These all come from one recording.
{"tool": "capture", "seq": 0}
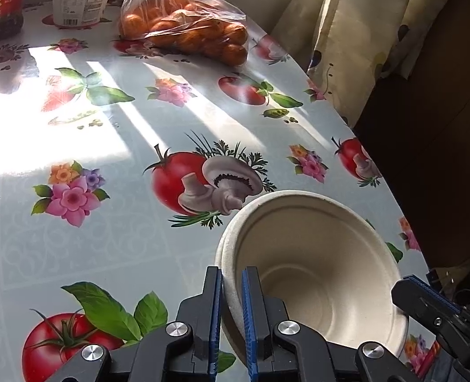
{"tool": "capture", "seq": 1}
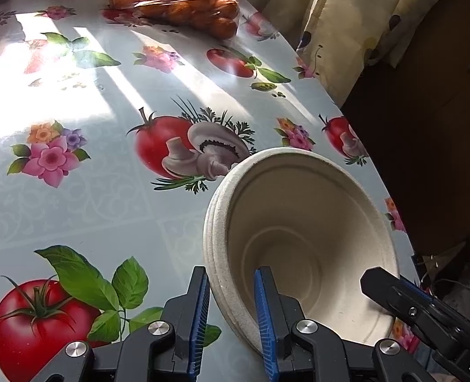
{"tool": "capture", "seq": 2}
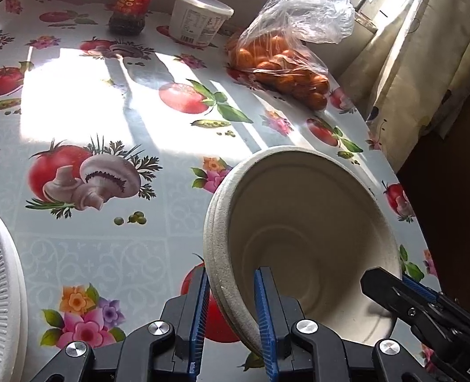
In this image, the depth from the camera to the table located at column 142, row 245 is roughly 19.7 centimeters.
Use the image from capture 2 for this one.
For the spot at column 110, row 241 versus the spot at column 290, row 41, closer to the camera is the spot at column 110, row 241.
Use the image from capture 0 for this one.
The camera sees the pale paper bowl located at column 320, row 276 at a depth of 19.0 centimeters.
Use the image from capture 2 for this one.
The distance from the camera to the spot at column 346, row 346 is 7.1 centimeters.
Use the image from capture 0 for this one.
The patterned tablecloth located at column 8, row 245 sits 13.3 centimeters from the camera.
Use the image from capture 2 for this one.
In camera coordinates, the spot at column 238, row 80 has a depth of 44.2 centimeters.
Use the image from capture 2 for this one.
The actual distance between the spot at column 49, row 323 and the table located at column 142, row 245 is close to 9.3 centimeters.
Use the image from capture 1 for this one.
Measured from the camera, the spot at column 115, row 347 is 7.0 centimeters away.
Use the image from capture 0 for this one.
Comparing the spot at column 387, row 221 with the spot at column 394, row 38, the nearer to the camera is the spot at column 387, row 221.
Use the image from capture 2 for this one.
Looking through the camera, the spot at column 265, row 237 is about 17.4 centimeters away.
